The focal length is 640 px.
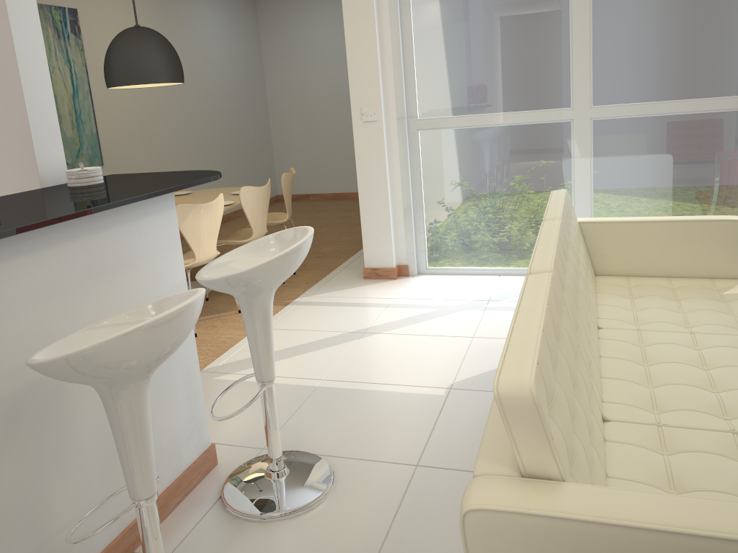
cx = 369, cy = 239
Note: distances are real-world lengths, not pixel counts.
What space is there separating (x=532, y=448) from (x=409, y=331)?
9.41 ft

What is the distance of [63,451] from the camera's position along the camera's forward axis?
75.9 inches

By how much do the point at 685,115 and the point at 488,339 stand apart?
218 centimetres

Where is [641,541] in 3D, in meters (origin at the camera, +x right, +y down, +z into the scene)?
(0.45, 0.50, 1.05)

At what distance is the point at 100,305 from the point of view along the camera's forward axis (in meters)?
2.08

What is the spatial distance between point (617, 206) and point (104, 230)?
12.4 feet

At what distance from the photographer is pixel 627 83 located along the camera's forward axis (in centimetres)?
451

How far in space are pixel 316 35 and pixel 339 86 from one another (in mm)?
796

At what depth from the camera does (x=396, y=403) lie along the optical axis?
123 inches

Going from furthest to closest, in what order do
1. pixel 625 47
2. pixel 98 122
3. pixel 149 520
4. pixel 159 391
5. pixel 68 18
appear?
pixel 98 122
pixel 68 18
pixel 625 47
pixel 159 391
pixel 149 520

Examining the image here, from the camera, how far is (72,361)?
1431mm

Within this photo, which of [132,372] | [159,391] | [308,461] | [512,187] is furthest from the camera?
[512,187]

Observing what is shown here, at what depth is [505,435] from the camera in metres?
1.35

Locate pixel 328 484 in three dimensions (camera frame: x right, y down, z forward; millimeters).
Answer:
(-157, 947, 2460)

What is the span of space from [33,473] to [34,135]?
1406 millimetres

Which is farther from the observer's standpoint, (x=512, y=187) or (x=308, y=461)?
(x=512, y=187)

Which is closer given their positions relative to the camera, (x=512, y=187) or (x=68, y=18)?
(x=512, y=187)

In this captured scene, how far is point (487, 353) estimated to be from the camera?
361 cm

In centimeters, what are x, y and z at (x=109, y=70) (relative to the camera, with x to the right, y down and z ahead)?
(-195, -126, 480)

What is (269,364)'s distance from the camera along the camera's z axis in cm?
238

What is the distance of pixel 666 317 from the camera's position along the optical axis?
274cm

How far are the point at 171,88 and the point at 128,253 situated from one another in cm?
582

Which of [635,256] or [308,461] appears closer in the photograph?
[308,461]
